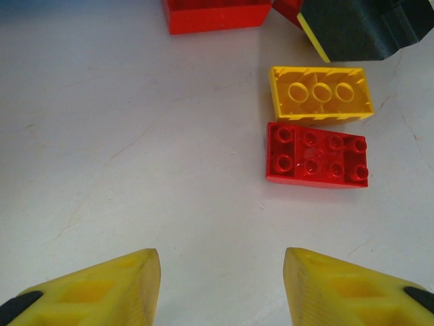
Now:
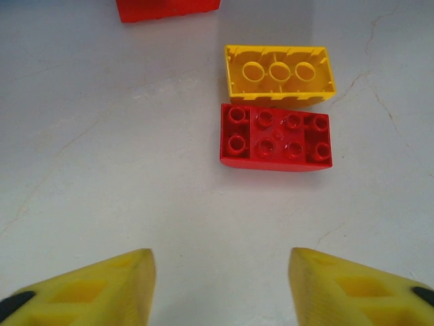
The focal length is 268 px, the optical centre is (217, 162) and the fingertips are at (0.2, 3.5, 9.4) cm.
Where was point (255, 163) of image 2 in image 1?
[299, 181]
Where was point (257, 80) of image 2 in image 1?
[302, 101]
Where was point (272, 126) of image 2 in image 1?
[316, 146]
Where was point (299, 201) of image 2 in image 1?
[333, 217]
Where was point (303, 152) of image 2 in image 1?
[343, 172]
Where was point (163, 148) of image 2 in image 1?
[207, 161]
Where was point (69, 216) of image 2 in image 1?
[118, 226]
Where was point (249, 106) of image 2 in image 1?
[293, 126]
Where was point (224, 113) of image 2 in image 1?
[272, 132]
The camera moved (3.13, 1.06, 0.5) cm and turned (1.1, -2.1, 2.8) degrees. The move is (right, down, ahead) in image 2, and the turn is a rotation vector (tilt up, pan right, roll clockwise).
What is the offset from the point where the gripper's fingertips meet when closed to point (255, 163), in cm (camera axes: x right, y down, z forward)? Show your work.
Same point in image 1: (299, 181)
Lens distortion: small
With the camera's turn undone = (299, 181) rotated by (-1.1, 2.1, -2.8) degrees = (311, 182)
Disparity in x = 311 - 255 = 56 px
Pixels from centre = 311 - 217 = 94 px
Depth = (focal length * move right - pixels from centre * move ahead) / disparity = (268 * 3.13 - 94 * 0.5) / 56 = (838.84 - 47) / 56 = 791.84 / 56 = 14.1 cm
Right of the camera = (x - centre x) * depth / focal length = (255 - 217) * 14.1 / 268 = 2.0 cm
Down from the camera = (y - centre y) * depth / focal length = (163 - 162) * 14.1 / 268 = 0.1 cm
Offset = (right, down, depth) - fingertips = (2.0, 0.1, 14.1) - (0.2, 3.5, 9.4) = (1.8, -3.4, 4.7) cm
Would the fingertips close on that exact spot? no
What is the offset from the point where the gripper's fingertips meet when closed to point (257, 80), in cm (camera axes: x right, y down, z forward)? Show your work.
Same point in image 1: (302, 101)
Lens distortion: small
With the camera's turn undone = (302, 101) rotated by (-1.1, 2.1, -2.8) degrees = (310, 101)
Disparity in x = 310 - 257 = 53 px
Pixels from centre = 310 - 217 = 93 px
Depth = (focal length * move right - pixels from centre * move ahead) / disparity = (268 * 3.13 - 93 * 0.5) / 53 = (838.84 - 46.5) / 53 = 792.34 / 53 = 14.9 cm
Right of the camera = (x - centre x) * depth / focal length = (257 - 217) * 14.9 / 268 = 2.2 cm
Down from the camera = (y - centre y) * depth / focal length = (80 - 162) * 14.9 / 268 = -4.6 cm
Offset = (right, down, depth) - fingertips = (2.2, -4.6, 14.9) - (0.2, 3.5, 9.4) = (2.0, -8.1, 5.5) cm
Would the fingertips close on that exact spot? no
